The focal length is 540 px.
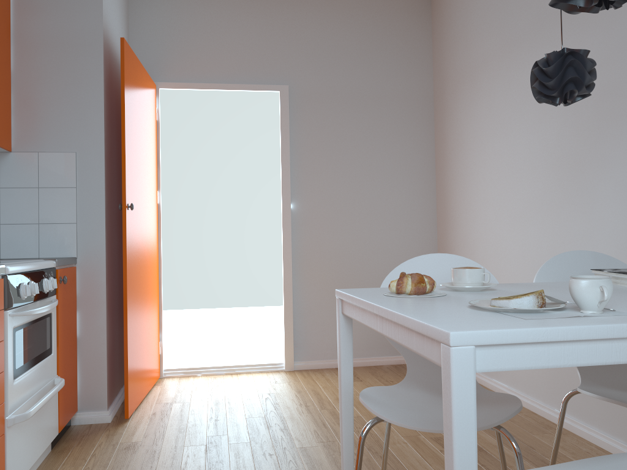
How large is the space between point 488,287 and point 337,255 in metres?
2.48

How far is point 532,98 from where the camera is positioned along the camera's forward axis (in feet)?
9.38

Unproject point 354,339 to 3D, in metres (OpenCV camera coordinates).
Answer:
(0.42, 0.82, 3.99)

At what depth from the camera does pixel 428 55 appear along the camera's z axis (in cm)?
413

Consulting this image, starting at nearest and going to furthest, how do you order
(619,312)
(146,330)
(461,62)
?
(619,312), (146,330), (461,62)

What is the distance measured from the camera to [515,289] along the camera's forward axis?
5.10ft

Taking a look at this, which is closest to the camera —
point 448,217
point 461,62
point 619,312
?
point 619,312

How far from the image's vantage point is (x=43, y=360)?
2266 mm

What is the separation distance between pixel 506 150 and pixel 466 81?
71 centimetres

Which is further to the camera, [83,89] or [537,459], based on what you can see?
[83,89]

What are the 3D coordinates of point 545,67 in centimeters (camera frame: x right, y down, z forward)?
(70, -46, 153)

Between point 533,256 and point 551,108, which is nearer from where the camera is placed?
point 551,108

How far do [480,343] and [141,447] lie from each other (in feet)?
6.73

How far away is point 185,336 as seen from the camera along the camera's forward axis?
11748 millimetres

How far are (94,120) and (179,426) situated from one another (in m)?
1.64

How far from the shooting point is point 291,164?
395 centimetres

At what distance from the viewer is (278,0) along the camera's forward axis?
13.0ft

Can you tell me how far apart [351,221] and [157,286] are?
1.46 meters

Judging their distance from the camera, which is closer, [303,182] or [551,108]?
[551,108]

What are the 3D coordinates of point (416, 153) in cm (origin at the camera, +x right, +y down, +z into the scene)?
(90, -57, 409)

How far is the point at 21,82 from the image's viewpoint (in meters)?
2.81

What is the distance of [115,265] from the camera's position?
3.13 m

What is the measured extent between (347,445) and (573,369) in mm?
1476
